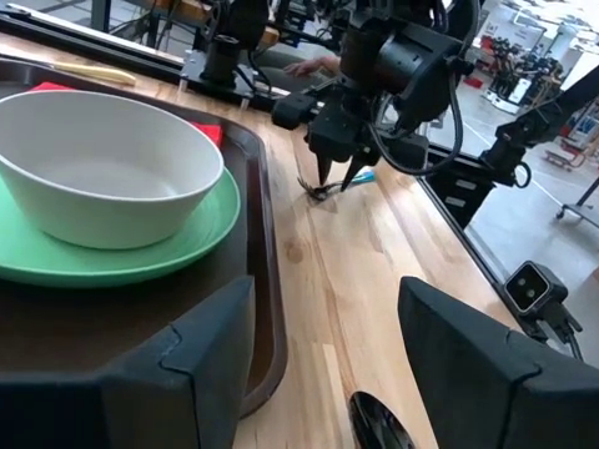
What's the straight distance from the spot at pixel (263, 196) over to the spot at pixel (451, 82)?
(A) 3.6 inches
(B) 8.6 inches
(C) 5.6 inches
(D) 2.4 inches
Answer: (B) 8.6 inches
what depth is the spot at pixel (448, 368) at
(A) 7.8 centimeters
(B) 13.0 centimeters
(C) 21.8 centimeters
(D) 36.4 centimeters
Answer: (A) 7.8 centimeters
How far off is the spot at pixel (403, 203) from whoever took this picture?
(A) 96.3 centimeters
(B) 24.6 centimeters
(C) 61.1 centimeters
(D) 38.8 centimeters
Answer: (C) 61.1 centimeters
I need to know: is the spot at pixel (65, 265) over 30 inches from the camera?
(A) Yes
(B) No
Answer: (B) No
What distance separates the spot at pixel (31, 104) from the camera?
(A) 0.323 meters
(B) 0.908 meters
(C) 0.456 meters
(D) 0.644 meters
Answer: (A) 0.323 meters
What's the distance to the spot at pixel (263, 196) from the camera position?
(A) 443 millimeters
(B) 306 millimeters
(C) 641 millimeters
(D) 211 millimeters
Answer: (A) 443 millimeters
